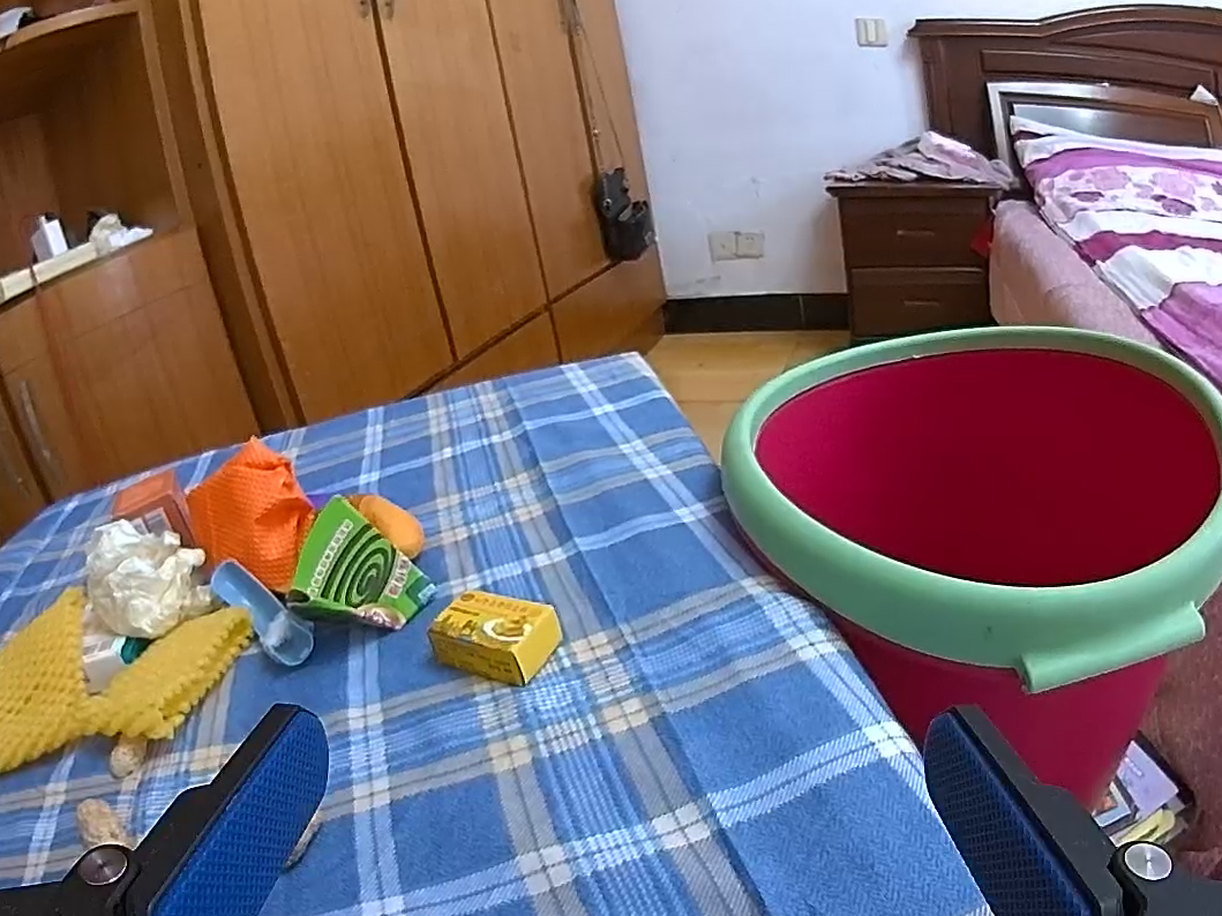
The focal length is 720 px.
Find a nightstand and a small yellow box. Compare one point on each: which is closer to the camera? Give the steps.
Nightstand: pixel (915, 253), depth: about 168.9 cm
Small yellow box: pixel (496, 636), depth: about 24.0 cm
Compare the depths: 24.0 < 168.9
Answer: small yellow box
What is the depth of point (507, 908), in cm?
16.4
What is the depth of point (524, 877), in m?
0.172
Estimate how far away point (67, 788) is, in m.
0.208
